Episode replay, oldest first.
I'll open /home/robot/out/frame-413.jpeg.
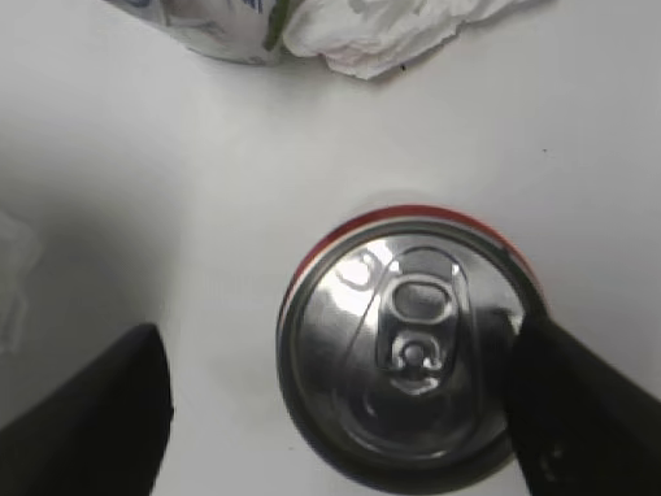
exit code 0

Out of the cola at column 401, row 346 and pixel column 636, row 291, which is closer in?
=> The cola at column 401, row 346.
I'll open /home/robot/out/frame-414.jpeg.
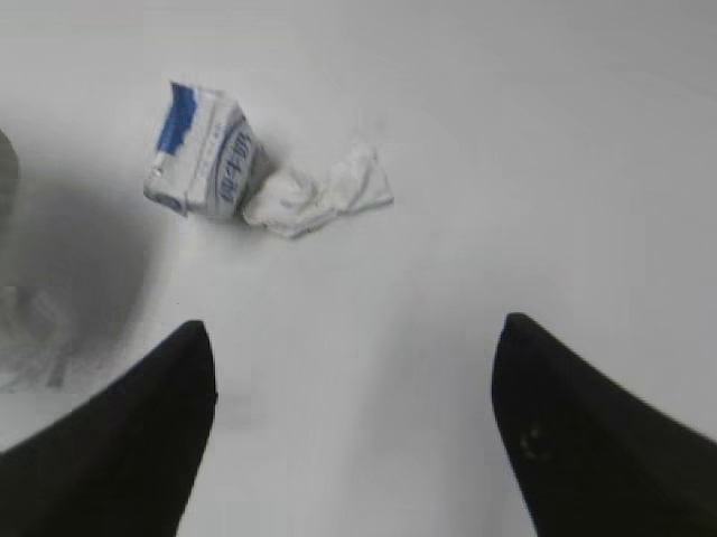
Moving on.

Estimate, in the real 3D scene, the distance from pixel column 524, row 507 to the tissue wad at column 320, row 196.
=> 27.1 cm.
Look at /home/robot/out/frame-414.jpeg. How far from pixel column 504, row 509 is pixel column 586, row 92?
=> 31.7 cm.
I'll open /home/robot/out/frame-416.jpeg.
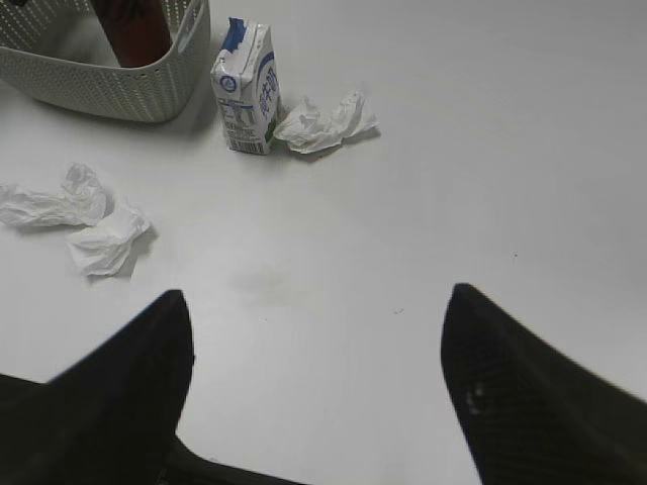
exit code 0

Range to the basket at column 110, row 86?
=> 42.7 cm.
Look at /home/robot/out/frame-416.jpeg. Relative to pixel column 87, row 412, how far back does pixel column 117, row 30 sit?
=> 36.0 cm.
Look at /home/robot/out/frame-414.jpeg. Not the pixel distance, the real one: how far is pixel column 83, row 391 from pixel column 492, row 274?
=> 30.2 cm.
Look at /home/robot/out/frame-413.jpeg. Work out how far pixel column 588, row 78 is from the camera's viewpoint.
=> 25.0 cm.
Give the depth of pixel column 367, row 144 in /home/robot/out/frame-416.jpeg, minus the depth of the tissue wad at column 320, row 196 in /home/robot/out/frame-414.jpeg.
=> 10.6 cm.
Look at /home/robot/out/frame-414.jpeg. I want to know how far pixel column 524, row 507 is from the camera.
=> 40.6 cm.
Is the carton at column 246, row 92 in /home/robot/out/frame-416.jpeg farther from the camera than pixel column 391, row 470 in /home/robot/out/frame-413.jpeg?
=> Yes.
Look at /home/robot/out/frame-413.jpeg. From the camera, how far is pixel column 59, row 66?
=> 27.1 cm.
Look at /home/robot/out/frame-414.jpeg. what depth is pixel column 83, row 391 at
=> 38.5 cm.
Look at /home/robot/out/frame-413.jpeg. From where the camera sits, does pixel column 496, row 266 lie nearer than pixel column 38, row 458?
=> No.
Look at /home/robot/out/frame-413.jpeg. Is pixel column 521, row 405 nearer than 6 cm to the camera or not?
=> No.
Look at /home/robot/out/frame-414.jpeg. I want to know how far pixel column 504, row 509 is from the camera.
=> 40.5 cm.
